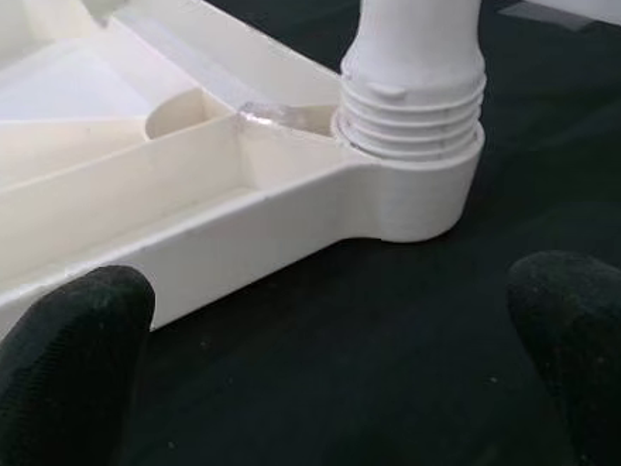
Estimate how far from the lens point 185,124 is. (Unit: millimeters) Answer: It's 214 mm away.
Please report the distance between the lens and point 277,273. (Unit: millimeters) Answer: 202 mm or so.
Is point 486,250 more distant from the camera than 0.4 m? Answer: no
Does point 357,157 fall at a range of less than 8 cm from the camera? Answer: no
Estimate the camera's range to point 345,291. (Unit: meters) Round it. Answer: About 0.20 m from the camera.
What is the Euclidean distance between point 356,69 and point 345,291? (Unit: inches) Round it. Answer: About 3 in.
